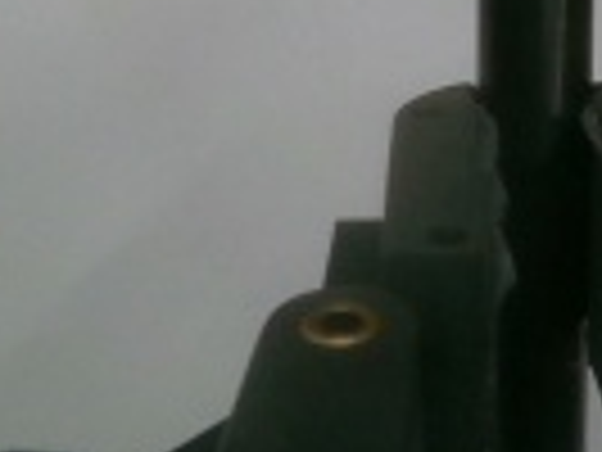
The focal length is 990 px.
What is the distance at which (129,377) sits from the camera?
0.578 ft

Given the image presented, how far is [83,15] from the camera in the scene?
224 mm

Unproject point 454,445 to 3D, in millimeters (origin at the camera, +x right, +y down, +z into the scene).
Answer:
(12, 16, 75)

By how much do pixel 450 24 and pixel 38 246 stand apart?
0.101 m

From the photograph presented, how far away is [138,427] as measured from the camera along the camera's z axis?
0.171 meters

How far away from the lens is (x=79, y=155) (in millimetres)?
202

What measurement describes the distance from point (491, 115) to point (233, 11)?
0.147 meters

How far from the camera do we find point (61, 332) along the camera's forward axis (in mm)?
181

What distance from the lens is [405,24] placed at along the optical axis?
0.730ft

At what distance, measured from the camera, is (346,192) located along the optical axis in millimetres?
197

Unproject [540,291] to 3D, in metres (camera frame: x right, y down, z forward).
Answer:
(0.022, 0.006, 0.089)

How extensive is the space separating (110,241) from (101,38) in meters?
0.053

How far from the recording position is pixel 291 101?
0.210m

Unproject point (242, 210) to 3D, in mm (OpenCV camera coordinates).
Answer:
(-11, -3, 195)

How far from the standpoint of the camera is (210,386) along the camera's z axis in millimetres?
175
